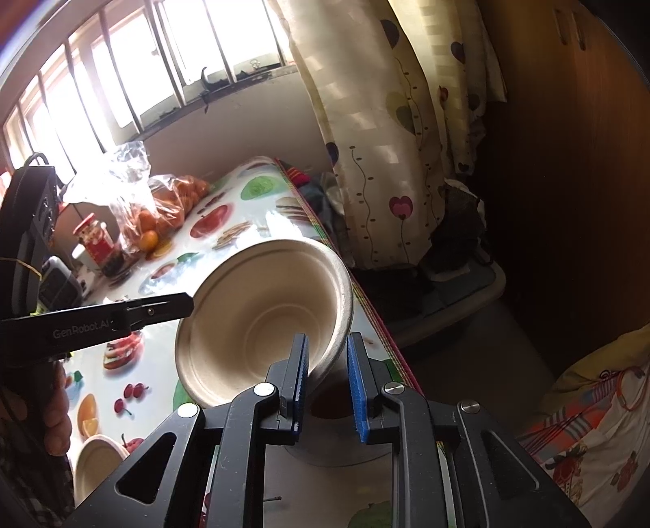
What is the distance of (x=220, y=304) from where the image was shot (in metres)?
0.180

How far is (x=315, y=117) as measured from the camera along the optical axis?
0.556 meters

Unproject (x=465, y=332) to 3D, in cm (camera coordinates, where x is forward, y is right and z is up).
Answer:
(76.5, 49.6, -19.6)

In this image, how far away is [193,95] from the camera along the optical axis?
46.1cm

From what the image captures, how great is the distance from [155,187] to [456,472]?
572mm

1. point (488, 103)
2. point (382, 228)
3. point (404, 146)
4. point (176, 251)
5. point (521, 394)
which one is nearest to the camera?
point (404, 146)

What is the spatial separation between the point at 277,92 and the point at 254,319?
1.920 feet

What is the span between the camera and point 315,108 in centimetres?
35.2

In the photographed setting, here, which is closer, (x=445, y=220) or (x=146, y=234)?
(x=146, y=234)

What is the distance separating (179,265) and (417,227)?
38.5 centimetres

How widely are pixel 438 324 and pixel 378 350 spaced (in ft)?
1.396

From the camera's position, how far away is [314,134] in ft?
1.929

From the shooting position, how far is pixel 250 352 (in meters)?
0.176

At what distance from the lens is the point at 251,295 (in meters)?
0.187

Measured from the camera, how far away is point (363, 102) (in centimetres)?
31.2

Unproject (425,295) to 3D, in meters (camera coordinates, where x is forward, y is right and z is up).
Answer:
(0.561, 0.239, -0.045)

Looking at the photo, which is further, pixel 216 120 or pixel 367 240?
pixel 216 120

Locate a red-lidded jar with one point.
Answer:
(96, 240)
